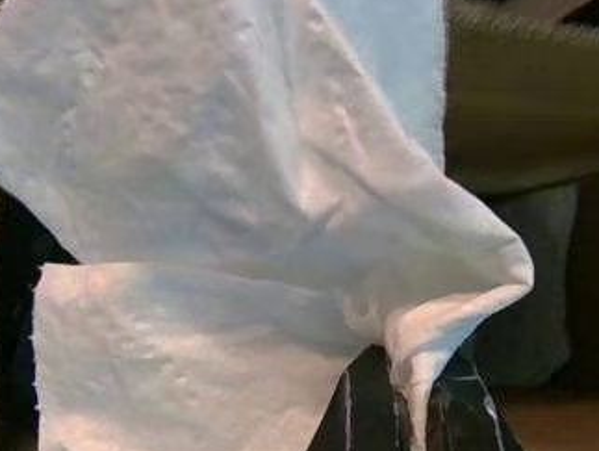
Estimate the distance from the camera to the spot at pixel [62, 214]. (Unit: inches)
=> 4.8 in
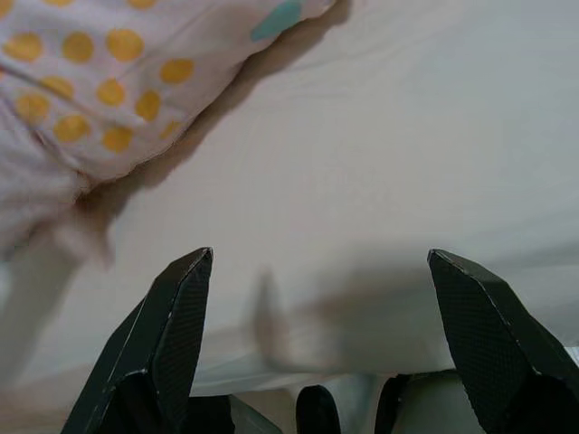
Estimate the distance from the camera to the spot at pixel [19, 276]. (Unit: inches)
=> 9.8 in
